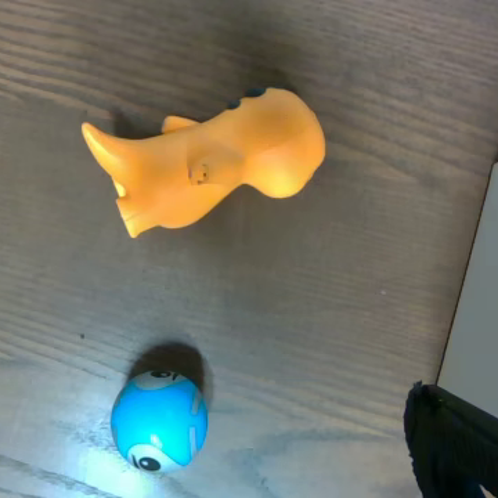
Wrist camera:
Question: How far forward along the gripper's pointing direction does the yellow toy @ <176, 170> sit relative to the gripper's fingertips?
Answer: Something like 184 mm.

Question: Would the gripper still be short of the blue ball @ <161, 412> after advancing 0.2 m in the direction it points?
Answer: Nope

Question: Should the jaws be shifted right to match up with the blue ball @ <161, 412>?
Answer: Nope

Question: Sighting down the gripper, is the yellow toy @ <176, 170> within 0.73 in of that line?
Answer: Yep

